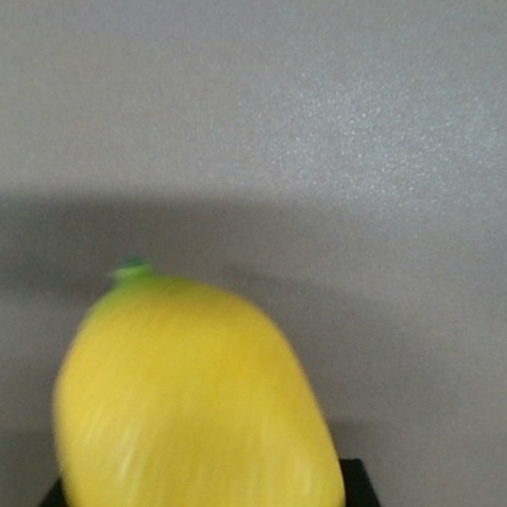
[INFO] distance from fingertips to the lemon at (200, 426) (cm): 6.0
